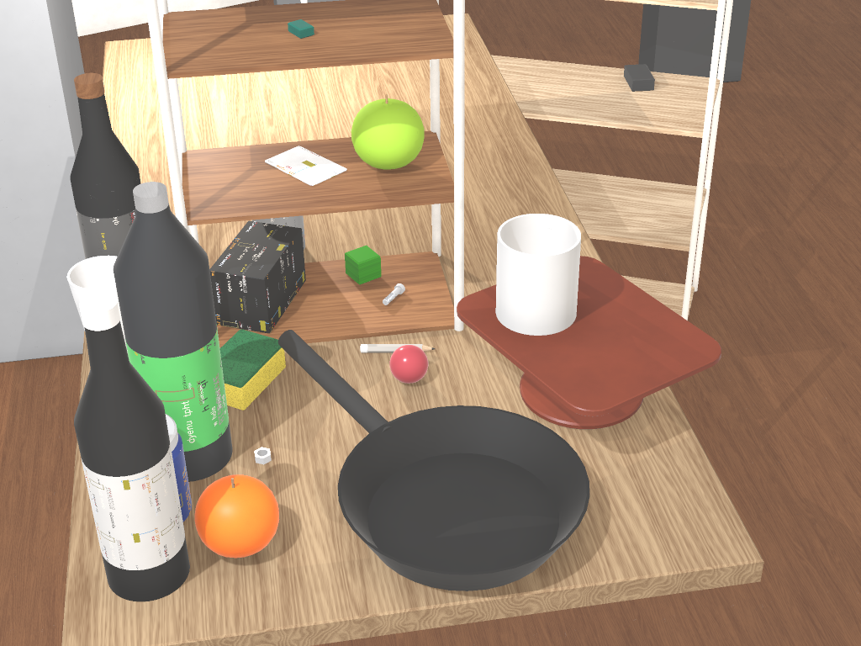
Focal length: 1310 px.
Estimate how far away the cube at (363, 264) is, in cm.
167.4
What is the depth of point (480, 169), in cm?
186.5
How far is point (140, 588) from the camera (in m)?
1.180
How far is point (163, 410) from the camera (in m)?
1.118
